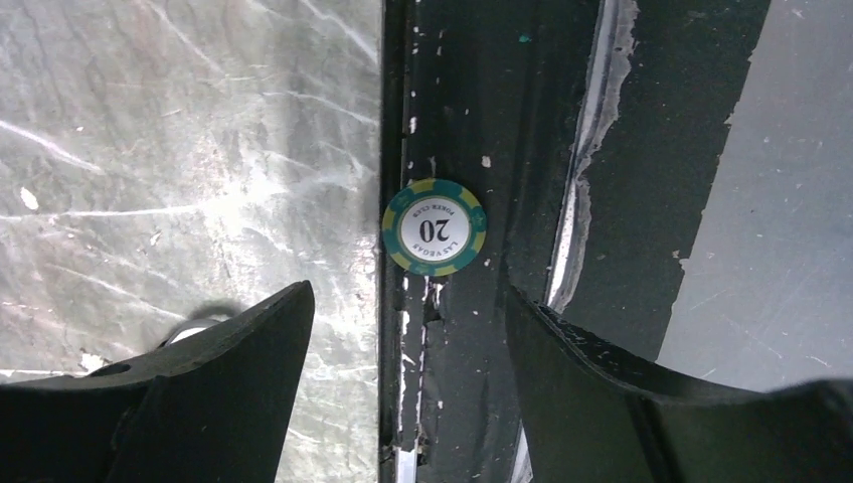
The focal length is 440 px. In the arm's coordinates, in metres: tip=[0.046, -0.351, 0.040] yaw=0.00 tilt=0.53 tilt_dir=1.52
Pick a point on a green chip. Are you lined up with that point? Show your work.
Green chip: at (433, 228)
Where the gripper would land: (408, 264)
Error right in the picture: about 0.009 m
Error up in the picture: about 0.015 m
Picture right, in the arm's axes = (cos(yaw), sin(yaw)) = (cos(0.00), sin(0.00)) = (1.000, 0.000)
Picture up, in the arm's axes = (-sin(yaw), cos(yaw)) = (0.000, 1.000)
Move = error right * picture right + error up * picture up = 0.009 * (1.000, 0.000) + 0.015 * (0.000, 1.000) = (0.009, 0.015) m
Goal = tip + move = (0.046, -0.351) + (0.009, 0.015) = (0.055, -0.336) m
Distance to move = sqrt(0.009^2 + 0.015^2) = 0.017 m
Lined up (within 0.02 m)? 0.017 < 0.02, so yes
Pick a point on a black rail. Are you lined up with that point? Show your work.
Black rail: at (453, 112)
Where the gripper would land: (408, 264)
Error right in the picture: about 0.016 m
Error up in the picture: about 0.059 m
Picture right, in the arm's axes = (cos(yaw), sin(yaw)) = (cos(0.00), sin(0.00)) = (1.000, 0.000)
Picture up, in the arm's axes = (-sin(yaw), cos(yaw)) = (0.000, 1.000)
Move = error right * picture right + error up * picture up = 0.016 * (1.000, 0.000) + 0.059 * (0.000, 1.000) = (0.016, 0.059) m
Goal = tip + move = (0.046, -0.351) + (0.016, 0.059) = (0.062, -0.292) m
Distance to move = sqrt(0.016^2 + 0.059^2) = 0.061 m
Lined up (within 0.02 m)? 0.061 >= 0.02, so no
